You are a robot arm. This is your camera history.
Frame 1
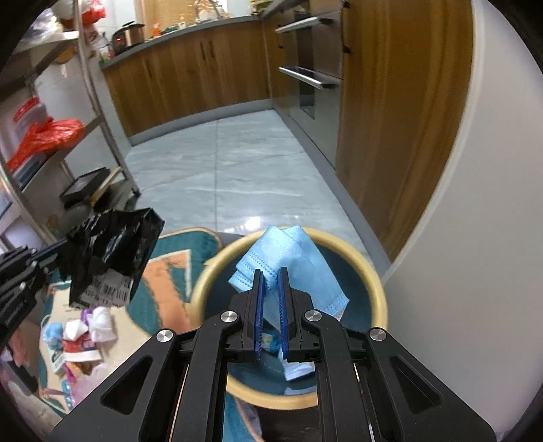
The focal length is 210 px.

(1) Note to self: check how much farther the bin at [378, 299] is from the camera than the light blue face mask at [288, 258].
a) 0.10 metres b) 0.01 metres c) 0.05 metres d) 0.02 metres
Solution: a) 0.10 metres
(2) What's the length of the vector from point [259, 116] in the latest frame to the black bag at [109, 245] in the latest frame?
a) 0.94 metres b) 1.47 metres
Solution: b) 1.47 metres
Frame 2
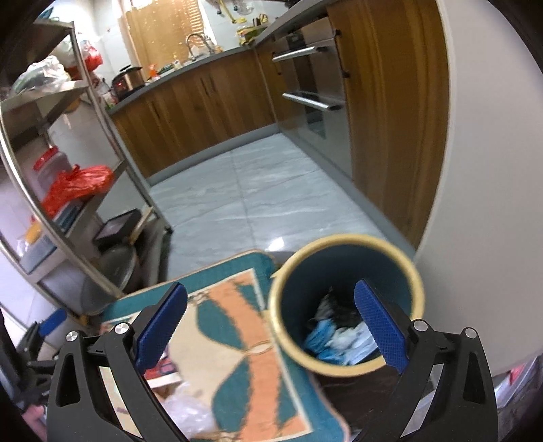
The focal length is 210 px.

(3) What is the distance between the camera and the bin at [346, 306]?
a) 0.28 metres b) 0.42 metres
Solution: b) 0.42 metres
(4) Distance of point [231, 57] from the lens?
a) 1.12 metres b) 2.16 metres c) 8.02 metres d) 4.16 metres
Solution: a) 1.12 metres
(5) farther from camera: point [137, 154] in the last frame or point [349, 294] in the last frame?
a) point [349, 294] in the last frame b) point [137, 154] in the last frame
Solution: b) point [137, 154] in the last frame
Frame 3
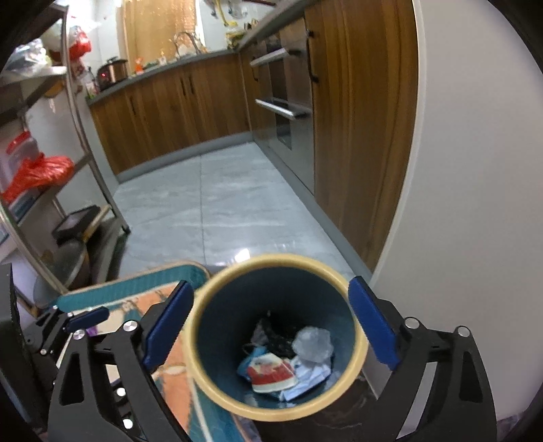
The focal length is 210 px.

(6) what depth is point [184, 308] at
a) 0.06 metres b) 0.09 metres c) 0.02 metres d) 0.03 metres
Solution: b) 0.09 metres
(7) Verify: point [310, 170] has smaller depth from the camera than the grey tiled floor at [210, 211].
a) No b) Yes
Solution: b) Yes
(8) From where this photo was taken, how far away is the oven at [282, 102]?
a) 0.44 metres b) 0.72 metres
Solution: b) 0.72 metres
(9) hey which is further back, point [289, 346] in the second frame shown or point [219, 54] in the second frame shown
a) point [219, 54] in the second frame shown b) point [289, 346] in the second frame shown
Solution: a) point [219, 54] in the second frame shown
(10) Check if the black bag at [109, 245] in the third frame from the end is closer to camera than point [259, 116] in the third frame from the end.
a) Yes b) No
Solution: a) Yes
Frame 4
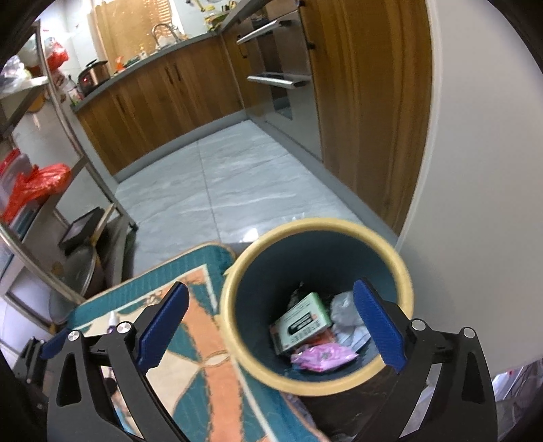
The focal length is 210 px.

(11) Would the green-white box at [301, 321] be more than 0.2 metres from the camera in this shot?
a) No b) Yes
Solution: b) Yes
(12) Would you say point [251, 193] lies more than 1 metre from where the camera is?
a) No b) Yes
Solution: a) No
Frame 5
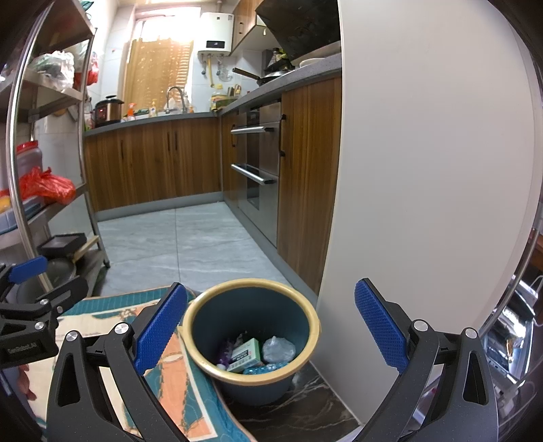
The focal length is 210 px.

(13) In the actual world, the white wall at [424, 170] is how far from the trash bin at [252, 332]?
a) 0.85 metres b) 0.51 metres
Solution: b) 0.51 metres
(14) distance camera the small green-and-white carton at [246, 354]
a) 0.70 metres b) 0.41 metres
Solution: b) 0.41 metres
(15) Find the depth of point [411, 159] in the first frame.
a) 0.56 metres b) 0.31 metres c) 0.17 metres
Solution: b) 0.31 metres
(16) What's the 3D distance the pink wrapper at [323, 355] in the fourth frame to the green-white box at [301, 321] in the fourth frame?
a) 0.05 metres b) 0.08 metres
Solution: b) 0.08 metres
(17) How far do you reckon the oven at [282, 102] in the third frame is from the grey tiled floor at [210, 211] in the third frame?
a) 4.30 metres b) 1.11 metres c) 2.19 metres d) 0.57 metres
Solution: d) 0.57 metres
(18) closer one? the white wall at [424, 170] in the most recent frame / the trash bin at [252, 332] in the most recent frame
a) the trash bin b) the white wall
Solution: b) the white wall
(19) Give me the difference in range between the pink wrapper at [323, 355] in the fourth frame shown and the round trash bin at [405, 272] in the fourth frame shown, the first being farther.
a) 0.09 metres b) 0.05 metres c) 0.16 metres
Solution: b) 0.05 metres
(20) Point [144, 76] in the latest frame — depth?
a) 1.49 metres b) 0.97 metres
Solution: a) 1.49 metres
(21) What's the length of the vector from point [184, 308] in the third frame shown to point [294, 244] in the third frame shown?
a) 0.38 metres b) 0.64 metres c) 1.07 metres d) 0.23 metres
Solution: b) 0.64 metres
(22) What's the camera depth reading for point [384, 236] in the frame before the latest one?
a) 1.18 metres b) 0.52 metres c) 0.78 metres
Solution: b) 0.52 metres
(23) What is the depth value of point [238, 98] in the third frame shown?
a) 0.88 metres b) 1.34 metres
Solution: b) 1.34 metres
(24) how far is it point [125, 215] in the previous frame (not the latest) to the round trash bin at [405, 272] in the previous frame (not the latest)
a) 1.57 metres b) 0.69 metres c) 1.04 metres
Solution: c) 1.04 metres
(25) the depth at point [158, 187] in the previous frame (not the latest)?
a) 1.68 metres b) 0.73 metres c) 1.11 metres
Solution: c) 1.11 metres
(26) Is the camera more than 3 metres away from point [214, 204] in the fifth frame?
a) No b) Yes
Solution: a) No
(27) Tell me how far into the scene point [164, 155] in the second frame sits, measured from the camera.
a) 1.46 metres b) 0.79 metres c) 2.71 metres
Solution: a) 1.46 metres
